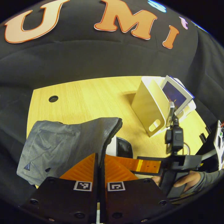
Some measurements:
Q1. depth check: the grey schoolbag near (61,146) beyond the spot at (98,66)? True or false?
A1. false

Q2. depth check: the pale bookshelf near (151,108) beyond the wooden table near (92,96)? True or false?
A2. false

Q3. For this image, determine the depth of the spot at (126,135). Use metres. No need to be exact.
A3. 0.45 metres

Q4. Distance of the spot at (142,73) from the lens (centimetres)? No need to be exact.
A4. 77 centimetres

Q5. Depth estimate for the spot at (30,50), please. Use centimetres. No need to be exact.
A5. 28 centimetres

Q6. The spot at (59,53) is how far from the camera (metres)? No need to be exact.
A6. 0.39 metres

